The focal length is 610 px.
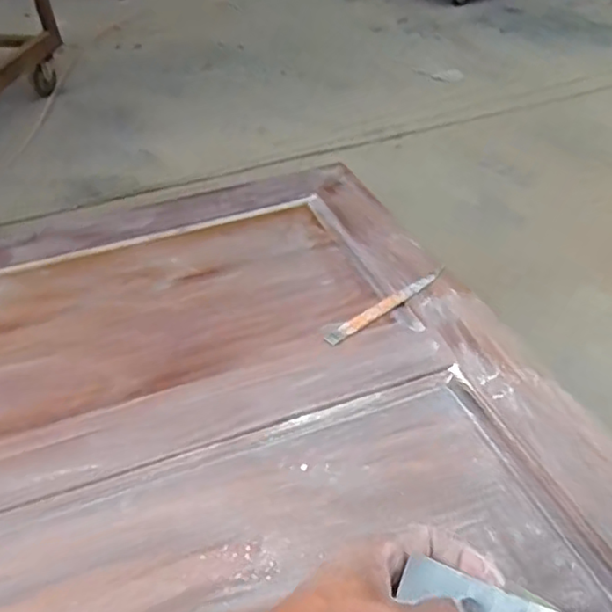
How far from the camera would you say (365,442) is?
54.7 centimetres

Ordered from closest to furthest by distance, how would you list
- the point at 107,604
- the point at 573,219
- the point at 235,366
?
the point at 107,604
the point at 235,366
the point at 573,219

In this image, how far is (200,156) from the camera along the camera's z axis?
5.906 ft

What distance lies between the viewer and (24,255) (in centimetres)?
80.5

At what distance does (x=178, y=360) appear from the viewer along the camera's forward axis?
639 mm

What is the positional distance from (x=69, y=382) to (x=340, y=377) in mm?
276

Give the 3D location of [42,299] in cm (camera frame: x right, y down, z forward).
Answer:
(-31.8, -0.8, 74.1)

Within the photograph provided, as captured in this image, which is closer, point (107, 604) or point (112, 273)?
point (107, 604)

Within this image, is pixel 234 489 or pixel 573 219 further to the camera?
pixel 573 219

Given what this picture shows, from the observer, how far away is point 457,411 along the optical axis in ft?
1.86

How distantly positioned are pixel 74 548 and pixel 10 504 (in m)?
0.08

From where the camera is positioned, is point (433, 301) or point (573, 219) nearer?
point (433, 301)

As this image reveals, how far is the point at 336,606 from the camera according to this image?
0.29 m

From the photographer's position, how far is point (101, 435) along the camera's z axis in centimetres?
57.0

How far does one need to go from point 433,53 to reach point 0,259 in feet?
6.11

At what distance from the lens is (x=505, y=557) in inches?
17.96

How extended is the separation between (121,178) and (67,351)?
1158mm

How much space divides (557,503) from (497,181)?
1283 mm

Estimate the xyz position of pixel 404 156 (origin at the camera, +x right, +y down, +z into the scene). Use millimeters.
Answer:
(278, -422, 1742)

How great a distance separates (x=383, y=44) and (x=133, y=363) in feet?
6.49

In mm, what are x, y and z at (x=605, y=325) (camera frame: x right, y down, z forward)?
(599, 40, 1229)

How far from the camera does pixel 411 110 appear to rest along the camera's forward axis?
196.2 cm

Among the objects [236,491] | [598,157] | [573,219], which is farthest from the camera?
[598,157]
